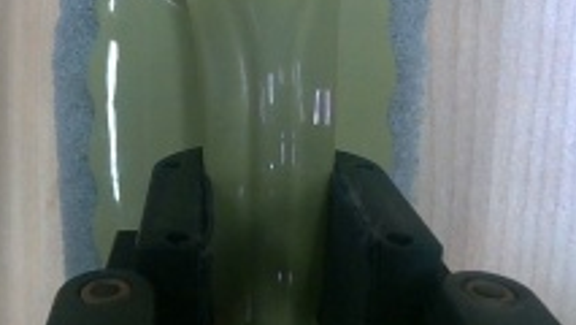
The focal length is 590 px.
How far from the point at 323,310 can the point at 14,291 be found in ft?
0.549

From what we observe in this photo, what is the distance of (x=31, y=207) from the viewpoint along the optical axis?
21.4 centimetres

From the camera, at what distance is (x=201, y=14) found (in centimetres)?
9.5

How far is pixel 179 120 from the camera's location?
11.4 centimetres

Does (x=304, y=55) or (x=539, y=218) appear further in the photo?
(x=539, y=218)

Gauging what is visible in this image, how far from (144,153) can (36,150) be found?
0.112 m

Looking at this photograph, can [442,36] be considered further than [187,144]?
Yes

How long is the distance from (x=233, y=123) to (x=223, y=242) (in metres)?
0.020

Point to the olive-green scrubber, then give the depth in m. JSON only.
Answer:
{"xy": [244, 101], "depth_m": 0.095}

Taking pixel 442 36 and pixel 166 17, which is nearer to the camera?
pixel 166 17

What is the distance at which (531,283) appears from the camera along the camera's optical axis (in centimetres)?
19.2

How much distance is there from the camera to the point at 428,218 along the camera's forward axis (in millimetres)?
194

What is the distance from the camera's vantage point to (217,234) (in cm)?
9.6

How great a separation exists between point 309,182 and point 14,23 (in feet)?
0.536

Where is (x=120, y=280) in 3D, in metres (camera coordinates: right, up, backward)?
(-0.022, -0.015, -0.073)

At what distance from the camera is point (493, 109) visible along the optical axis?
0.620 ft

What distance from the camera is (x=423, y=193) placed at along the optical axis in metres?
0.194

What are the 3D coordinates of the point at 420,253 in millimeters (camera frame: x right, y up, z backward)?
(17, -12, -79)
